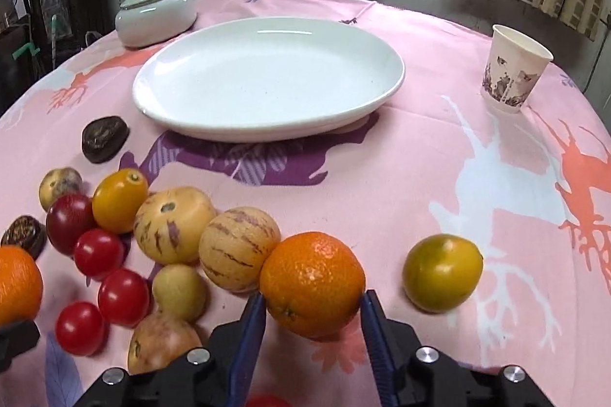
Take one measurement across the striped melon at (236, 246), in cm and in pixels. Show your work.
Real size ~ 4.0 cm
Opposite edges: (218, 286), (254, 208)
Size in the image = sqrt((254 - 218)**2 + (286 - 208)**2) = 86 px
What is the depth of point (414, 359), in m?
0.076
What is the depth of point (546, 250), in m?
0.162
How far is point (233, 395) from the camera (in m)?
0.068
